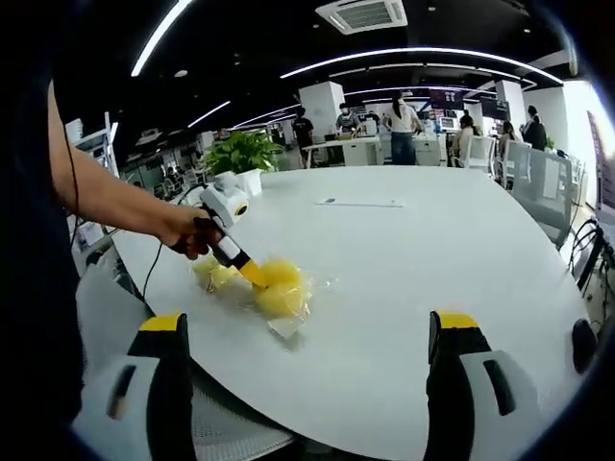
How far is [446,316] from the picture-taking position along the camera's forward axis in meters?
0.082

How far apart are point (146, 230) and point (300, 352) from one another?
301mm

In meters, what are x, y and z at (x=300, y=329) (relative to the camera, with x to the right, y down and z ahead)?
(-0.011, 0.141, 0.253)

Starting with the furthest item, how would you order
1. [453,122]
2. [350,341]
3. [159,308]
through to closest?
1. [453,122]
2. [159,308]
3. [350,341]

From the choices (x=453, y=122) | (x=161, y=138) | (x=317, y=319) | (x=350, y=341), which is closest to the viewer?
(x=350, y=341)

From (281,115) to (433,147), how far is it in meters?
4.462

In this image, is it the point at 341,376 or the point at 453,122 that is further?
the point at 453,122

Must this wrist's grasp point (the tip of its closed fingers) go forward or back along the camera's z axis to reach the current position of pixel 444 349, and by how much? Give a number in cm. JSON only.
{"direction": "back", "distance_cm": 6.8}

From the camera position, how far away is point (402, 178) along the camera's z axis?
839 mm

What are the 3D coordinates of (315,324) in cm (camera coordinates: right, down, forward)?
(1.0, 13.4, 25.8)

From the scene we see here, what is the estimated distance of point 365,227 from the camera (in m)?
0.489

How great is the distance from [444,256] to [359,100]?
6.438m

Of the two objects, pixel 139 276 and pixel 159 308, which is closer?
pixel 159 308

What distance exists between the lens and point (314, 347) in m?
0.223

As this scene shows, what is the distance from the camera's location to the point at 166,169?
4678mm

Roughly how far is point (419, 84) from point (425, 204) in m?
5.970

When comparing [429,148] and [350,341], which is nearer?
[350,341]

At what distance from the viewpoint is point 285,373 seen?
193mm

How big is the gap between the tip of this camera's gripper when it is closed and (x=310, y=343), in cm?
13.8

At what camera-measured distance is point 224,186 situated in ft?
1.010

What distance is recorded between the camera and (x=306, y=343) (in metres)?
0.230

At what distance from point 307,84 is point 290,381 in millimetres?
5878

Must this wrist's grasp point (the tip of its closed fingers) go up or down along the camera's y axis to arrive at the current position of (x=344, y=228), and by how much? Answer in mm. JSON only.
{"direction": "up", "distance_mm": 54}

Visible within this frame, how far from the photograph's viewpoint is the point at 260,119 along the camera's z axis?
5.311 metres

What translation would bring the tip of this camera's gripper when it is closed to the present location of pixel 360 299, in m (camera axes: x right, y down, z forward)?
(0.067, 0.053, 0.156)

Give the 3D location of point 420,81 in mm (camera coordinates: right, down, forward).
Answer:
(3164, -4144, 3939)

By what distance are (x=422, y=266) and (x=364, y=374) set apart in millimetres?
220
